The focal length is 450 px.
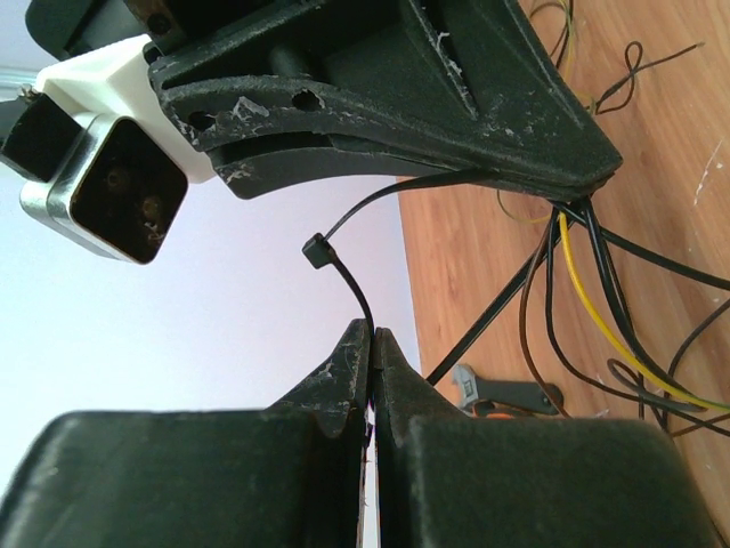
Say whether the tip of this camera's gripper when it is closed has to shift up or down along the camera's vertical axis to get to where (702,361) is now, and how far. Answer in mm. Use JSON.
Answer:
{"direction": "down", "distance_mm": 24}

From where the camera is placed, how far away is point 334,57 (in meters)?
0.133

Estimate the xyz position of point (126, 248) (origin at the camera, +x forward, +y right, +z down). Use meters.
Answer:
(0.158, -0.088, -0.011)

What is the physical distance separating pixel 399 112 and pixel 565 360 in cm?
27.0

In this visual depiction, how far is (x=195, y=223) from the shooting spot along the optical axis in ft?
2.297

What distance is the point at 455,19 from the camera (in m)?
0.128

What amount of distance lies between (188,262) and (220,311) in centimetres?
9.5

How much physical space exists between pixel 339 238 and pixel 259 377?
0.257 meters

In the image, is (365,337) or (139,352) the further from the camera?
(139,352)

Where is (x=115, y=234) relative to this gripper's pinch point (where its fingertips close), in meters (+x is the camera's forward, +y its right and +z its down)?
(0.004, -0.088, -0.034)

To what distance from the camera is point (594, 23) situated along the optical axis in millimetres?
305

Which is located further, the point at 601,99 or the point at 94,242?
the point at 601,99

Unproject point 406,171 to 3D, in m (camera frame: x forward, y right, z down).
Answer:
(0.139, 0.011, -0.033)

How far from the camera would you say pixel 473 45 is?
0.409 feet

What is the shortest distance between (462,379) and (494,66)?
0.402 meters

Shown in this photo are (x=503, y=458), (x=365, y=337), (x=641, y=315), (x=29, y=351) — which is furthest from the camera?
(x=29, y=351)

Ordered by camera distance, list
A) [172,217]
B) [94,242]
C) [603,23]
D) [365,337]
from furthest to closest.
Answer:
[603,23] > [172,217] > [94,242] > [365,337]

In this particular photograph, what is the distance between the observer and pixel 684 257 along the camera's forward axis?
0.776ft

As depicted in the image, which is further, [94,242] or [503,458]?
[94,242]

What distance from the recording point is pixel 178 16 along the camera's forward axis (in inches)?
4.81

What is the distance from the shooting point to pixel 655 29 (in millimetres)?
256

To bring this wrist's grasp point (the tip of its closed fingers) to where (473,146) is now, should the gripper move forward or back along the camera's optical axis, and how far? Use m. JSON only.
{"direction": "back", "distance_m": 0.034}

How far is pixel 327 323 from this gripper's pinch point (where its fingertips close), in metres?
0.528

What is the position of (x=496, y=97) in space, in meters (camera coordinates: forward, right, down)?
(0.119, 0.033, -0.048)

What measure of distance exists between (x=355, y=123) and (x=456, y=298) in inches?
16.63

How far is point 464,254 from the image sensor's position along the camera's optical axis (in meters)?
0.509

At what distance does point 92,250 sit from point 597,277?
0.291 metres
